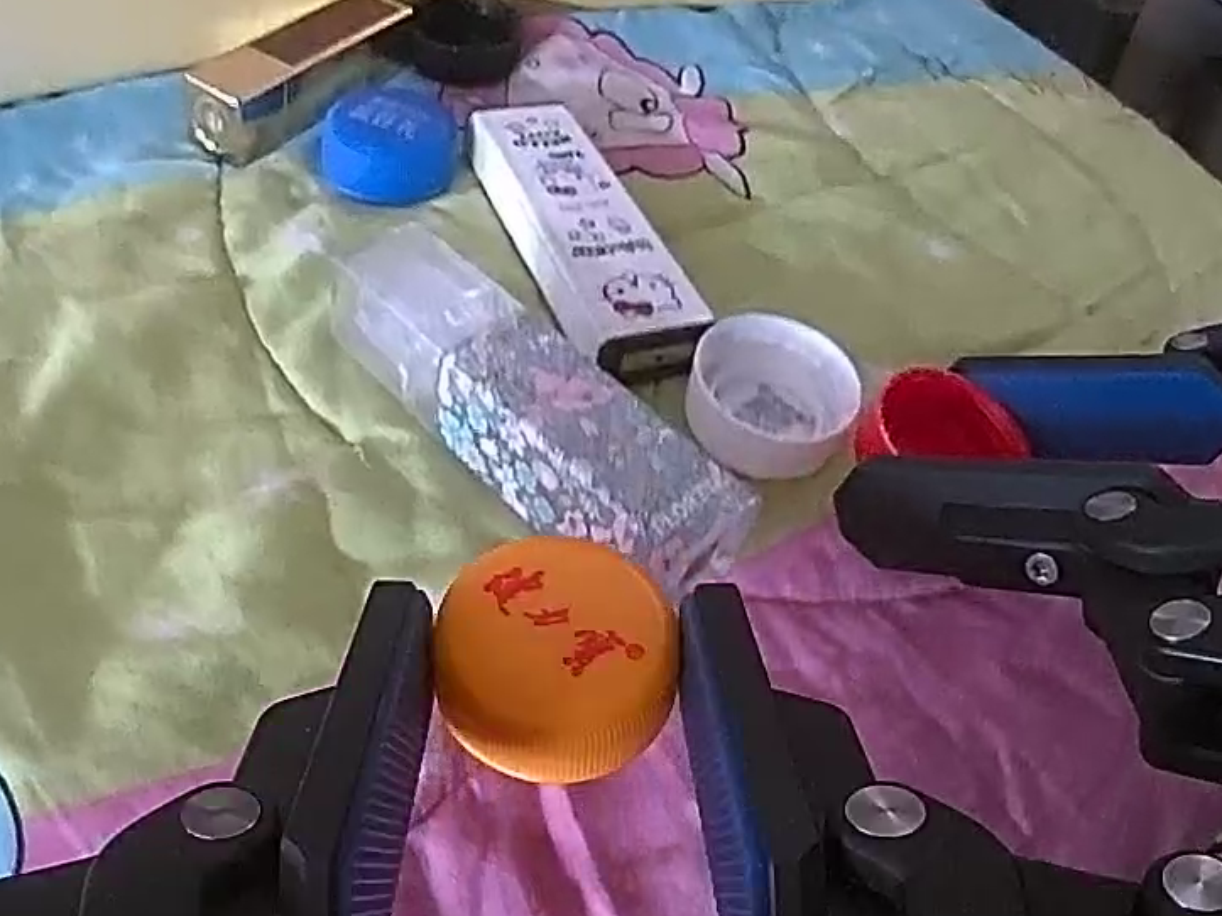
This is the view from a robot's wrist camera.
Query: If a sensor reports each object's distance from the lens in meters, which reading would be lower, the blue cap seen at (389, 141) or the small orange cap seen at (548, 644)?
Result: the small orange cap
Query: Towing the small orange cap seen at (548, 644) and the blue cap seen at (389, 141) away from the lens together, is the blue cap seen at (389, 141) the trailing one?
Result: no
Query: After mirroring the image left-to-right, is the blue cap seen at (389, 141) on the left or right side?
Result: right
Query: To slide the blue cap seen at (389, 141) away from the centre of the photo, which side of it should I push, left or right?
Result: right
